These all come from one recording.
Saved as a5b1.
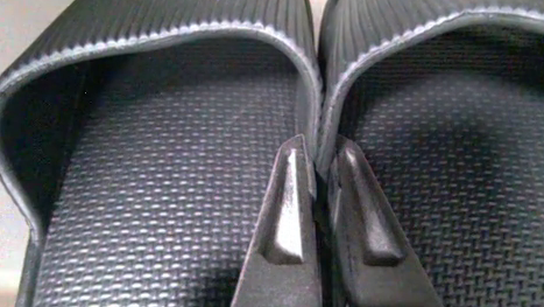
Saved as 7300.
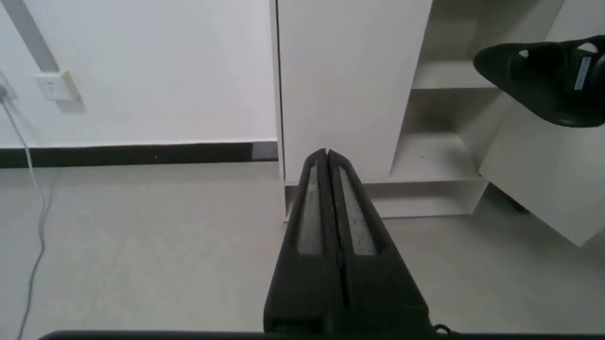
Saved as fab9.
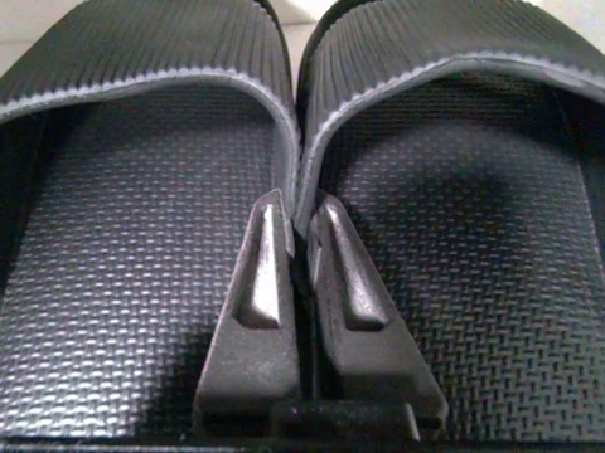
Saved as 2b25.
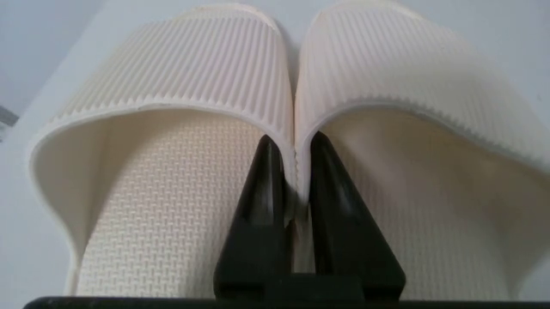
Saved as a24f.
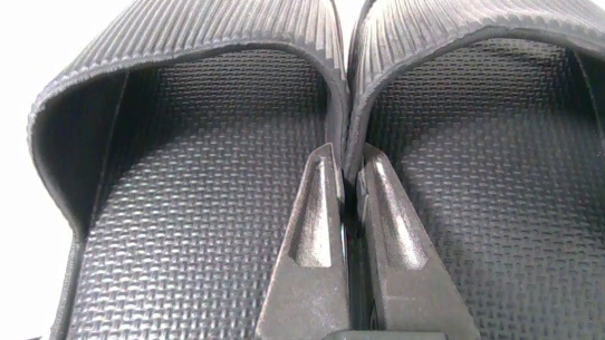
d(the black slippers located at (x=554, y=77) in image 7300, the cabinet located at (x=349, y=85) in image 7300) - 31 centimetres
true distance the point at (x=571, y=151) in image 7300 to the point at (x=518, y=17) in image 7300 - 31 centimetres
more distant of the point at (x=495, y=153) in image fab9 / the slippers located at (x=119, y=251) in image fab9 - the point at (x=495, y=153) in image fab9
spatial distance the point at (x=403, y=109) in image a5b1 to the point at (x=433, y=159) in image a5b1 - 2 centimetres
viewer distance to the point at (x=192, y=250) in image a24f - 11 centimetres
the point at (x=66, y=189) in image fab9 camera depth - 13 centimetres
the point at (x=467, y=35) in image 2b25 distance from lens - 16 centimetres
